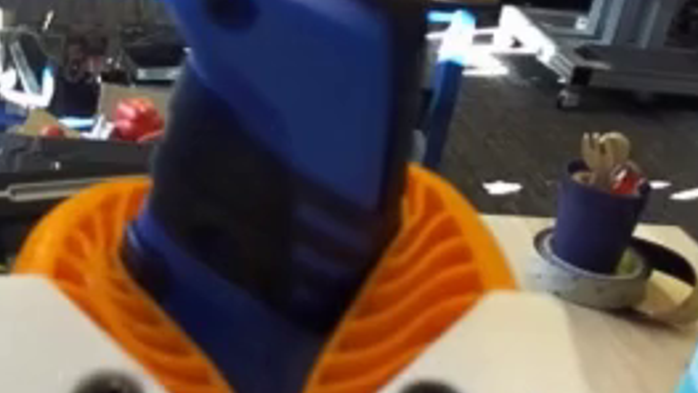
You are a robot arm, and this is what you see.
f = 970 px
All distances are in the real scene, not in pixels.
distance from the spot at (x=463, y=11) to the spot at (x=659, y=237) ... 112cm.
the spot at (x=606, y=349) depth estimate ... 81cm.
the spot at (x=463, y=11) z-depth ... 202cm.
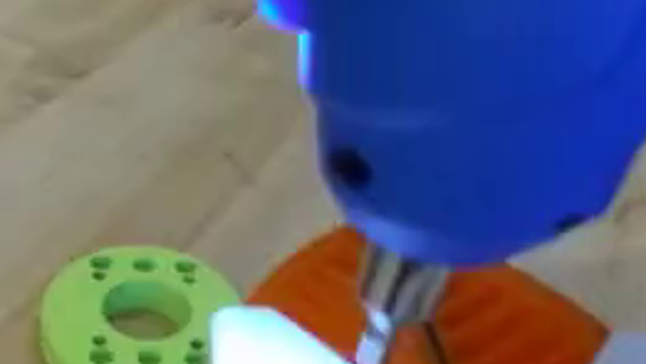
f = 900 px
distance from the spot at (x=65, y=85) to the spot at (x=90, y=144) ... 7cm.
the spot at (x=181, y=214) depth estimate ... 46cm.
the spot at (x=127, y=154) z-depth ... 50cm.
